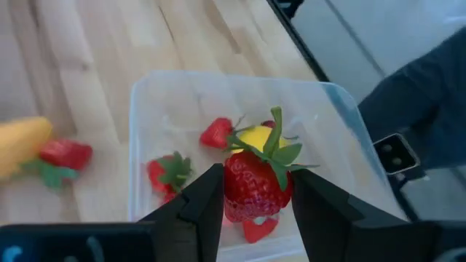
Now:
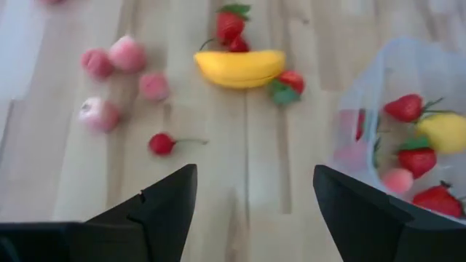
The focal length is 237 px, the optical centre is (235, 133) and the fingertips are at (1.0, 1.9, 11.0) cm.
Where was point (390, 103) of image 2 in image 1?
[204, 132]
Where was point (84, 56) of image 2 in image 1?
out of view
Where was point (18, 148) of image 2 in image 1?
out of view
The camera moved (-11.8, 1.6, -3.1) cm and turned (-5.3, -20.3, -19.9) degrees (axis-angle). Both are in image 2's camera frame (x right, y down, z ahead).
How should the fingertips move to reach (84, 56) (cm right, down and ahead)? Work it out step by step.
Match in image 1: out of view, so can't triangulate
Depth ≈ 22.7 cm
Right of the camera ≈ -14.7 cm
Down from the camera ≈ -7.5 cm
Offset = (right, down, depth) - fingertips = (-14.7, -7.5, 22.7) - (1.0, 1.9, 11.0) = (-15.7, -9.4, 11.7) cm
Would the fingertips close on that exact spot? no
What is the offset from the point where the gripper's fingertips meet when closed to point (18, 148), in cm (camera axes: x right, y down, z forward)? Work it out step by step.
Match in image 1: out of view, so can't triangulate
Depth ≈ 21.7 cm
Right of the camera ≈ -20.1 cm
Down from the camera ≈ 1.4 cm
Offset = (right, down, depth) - fingertips = (-20.1, 1.4, 21.7) - (1.0, 1.9, 11.0) = (-21.1, -0.5, 10.7) cm
Would the fingertips close on that exact spot? no
